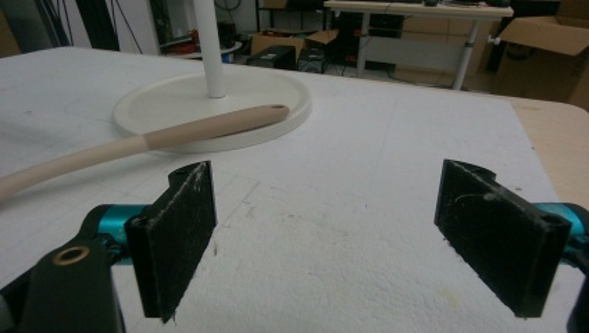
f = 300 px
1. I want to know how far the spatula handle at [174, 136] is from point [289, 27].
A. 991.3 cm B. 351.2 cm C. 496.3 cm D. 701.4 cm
B
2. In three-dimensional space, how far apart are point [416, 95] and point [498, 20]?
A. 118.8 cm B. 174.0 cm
A
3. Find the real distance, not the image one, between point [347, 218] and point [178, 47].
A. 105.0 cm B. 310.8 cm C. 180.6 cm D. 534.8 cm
B
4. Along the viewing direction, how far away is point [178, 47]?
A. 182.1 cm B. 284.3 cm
B
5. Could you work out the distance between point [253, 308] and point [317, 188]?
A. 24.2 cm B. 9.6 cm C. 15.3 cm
B
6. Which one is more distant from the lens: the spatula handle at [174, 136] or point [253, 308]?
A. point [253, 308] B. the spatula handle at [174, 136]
B
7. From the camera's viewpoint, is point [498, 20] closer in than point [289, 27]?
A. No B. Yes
B
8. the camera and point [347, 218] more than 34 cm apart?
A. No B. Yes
A
